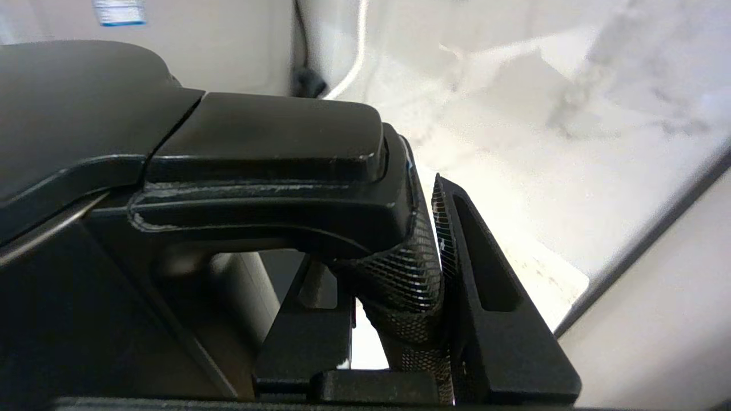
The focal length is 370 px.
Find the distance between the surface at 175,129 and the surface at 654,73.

My estimate is 0.377m.

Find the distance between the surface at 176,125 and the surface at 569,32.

My estimate is 0.375m.

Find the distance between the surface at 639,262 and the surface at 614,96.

My estimate is 0.174m.

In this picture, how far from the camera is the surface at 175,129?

Depth: 0.074m.

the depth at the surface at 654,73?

The surface at 654,73 sits about 0.307m away.

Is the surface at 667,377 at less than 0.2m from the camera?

nope

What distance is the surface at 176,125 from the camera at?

It's about 0.073m away.

